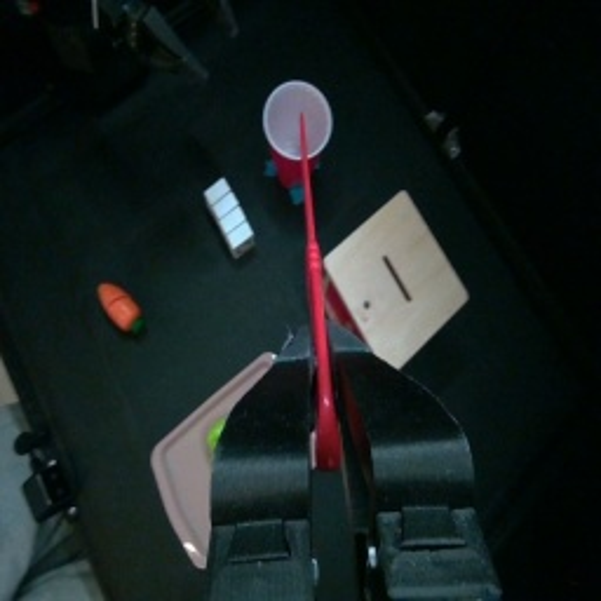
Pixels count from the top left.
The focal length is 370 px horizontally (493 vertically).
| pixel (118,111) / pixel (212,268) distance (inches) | 11.0 |
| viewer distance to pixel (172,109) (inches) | 26.0 |
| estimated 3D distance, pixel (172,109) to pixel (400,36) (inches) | 16.8 |
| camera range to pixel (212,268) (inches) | 24.0 |
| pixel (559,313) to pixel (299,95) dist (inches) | 20.2 |
